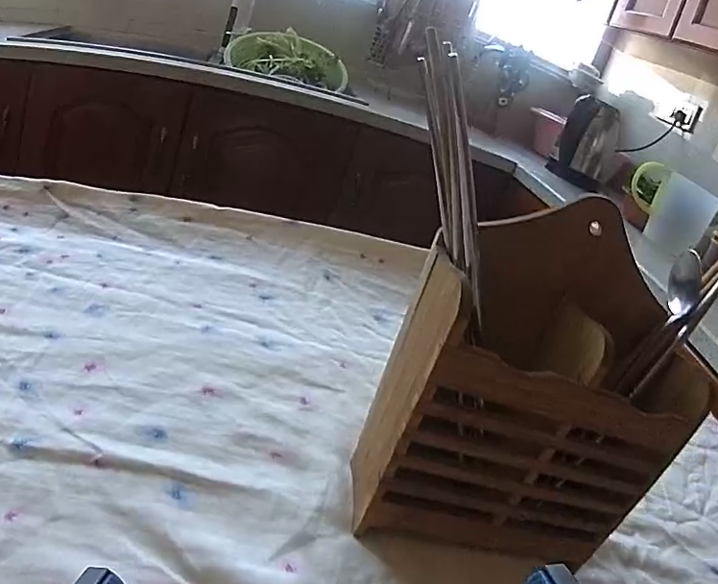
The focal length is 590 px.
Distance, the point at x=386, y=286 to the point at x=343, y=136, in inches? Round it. 31 inches
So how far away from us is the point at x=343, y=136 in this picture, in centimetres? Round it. 123 centimetres
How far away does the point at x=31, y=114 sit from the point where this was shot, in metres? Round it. 1.08 metres
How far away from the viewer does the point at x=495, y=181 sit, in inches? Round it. 51 inches
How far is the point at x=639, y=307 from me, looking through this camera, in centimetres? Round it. 30 centimetres
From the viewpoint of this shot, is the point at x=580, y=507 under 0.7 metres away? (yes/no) yes
